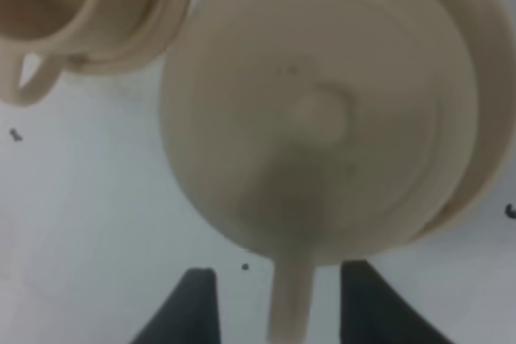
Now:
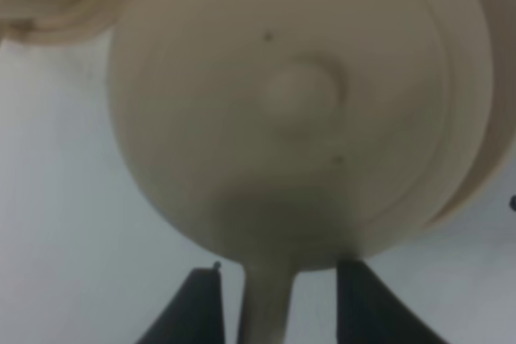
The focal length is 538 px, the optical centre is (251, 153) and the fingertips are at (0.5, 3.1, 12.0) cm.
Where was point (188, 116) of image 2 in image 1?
[226, 133]
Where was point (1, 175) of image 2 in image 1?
[55, 188]
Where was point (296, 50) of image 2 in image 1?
[313, 80]
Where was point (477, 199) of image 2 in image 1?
[476, 207]
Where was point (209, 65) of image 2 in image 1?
[243, 92]
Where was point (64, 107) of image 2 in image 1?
[113, 128]
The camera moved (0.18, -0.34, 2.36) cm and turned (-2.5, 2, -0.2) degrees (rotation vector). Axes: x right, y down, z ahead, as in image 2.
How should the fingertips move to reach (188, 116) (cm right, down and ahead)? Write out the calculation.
Match in image 1: (226, 133)
Lens distortion: small
Corrected for the turn = (226, 133) rotated by (2.5, -2, 0.2) degrees = (207, 109)
Parallax in x = 207 - 188 = 19 px
Pixels from centre = 207 - 251 = -44 px
Depth = (focal length * move right - pixels from centre * move ahead) / parallax = (538 * 0.18 - (-44) * 2.36) / 19 = (96.84 - (-103.84)) / 19 = 200.68 / 19 = 10.6 cm
Right of the camera = (x - centre x) * depth / focal length = (188 - 251) * 10.6 / 538 = -1.2 cm
Down from the camera = (y - centre y) * depth / focal length = (116 - 153) * 10.6 / 538 = -0.7 cm
Offset = (right, down, depth) - fingertips = (-1.2, -0.7, 10.6) - (0.5, 3.1, 12.0) = (-1.7, -3.8, -1.4) cm
Between the fingers? no
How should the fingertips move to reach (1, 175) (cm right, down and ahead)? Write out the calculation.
Match in image 1: (55, 188)
Lens distortion: small
Corrected for the turn = (55, 188) rotated by (2.5, -2, 0.2) degrees = (34, 164)
Parallax in x = 34 - 1 = 33 px
Pixels from centre = 34 - 251 = -217 px
Depth = (focal length * move right - pixels from centre * move ahead) / parallax = (538 * 0.18 - (-217) * 2.36) / 33 = (96.84 - (-512.12)) / 33 = 608.96 / 33 = 18.5 cm
Right of the camera = (x - centre x) * depth / focal length = (1 - 251) * 18.5 / 538 = -8.6 cm
Down from the camera = (y - centre y) * depth / focal length = (175 - 153) * 18.5 / 538 = 0.8 cm
Offset = (right, down, depth) - fingertips = (-8.6, 0.8, 18.5) - (0.5, 3.1, 12.0) = (-9.1, -2.3, 6.5) cm
Between the fingers? no
